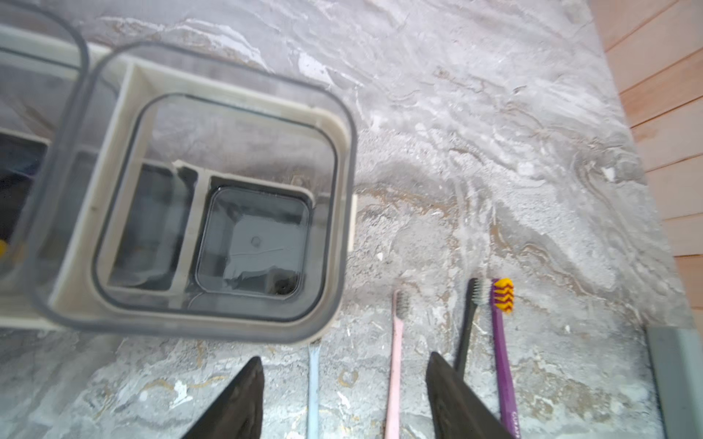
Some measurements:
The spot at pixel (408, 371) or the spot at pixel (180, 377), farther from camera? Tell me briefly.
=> I'd go with the spot at pixel (408, 371).
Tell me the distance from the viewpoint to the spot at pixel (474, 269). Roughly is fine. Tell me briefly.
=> Roughly 217 millimeters from the viewpoint.
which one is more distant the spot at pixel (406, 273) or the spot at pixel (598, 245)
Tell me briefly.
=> It's the spot at pixel (598, 245).
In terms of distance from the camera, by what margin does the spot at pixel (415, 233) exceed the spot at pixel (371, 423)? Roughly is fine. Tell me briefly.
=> Depth difference is 37 millimeters.
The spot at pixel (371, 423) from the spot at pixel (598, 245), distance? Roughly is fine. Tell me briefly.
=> My estimate is 291 millimeters.
